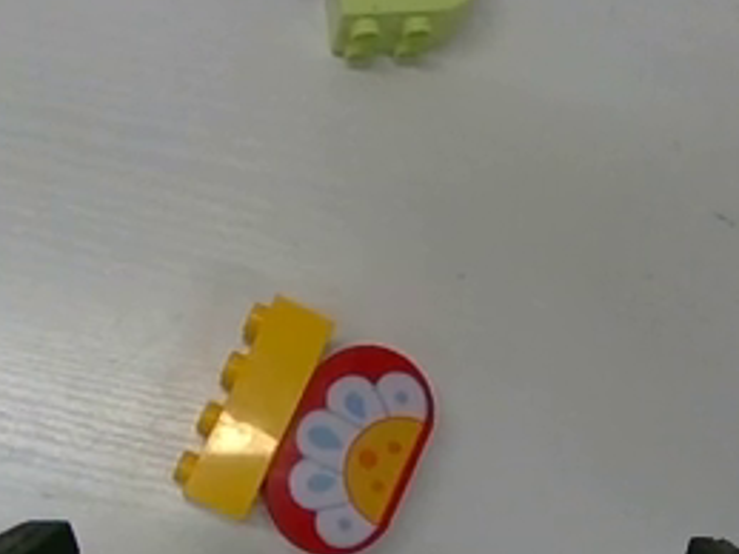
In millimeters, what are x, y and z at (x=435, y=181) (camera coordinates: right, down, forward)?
(22, -30, 374)

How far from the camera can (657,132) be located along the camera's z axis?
0.389m

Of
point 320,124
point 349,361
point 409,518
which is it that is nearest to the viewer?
point 349,361

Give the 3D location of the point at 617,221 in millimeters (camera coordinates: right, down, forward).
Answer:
(84, -18, 380)

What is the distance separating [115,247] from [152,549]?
0.094 meters

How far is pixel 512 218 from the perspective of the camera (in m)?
0.375

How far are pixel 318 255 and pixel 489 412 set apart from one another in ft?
0.244

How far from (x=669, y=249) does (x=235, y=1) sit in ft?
0.539

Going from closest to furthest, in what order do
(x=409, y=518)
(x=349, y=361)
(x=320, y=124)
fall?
(x=349, y=361) < (x=409, y=518) < (x=320, y=124)

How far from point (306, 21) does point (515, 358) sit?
129mm

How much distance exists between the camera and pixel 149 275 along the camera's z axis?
1.164 ft

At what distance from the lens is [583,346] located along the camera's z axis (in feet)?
1.211

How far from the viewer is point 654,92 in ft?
1.285

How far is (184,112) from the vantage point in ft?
1.205

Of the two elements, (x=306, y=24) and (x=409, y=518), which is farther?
(x=306, y=24)

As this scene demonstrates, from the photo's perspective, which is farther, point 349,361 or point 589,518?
point 589,518

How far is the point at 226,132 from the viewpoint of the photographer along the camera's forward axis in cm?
36.8

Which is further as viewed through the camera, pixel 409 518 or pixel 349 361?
pixel 409 518

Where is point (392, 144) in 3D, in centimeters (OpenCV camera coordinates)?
(0.8, -4.2, 37.5)

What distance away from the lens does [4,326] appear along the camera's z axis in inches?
13.61

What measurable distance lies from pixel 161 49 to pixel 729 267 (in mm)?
200

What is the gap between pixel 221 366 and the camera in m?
0.352

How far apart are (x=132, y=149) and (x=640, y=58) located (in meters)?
0.173
